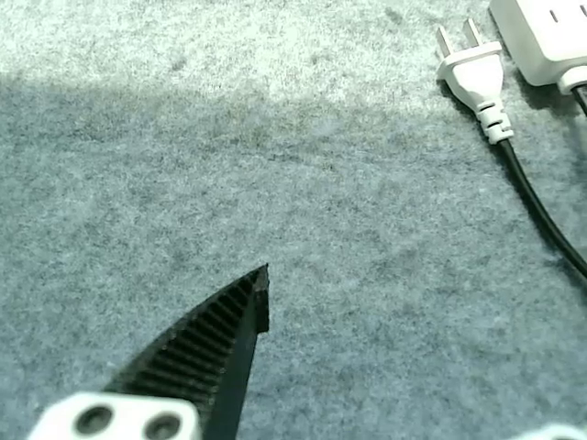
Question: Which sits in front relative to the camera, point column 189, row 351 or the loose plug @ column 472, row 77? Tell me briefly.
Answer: That's point column 189, row 351.

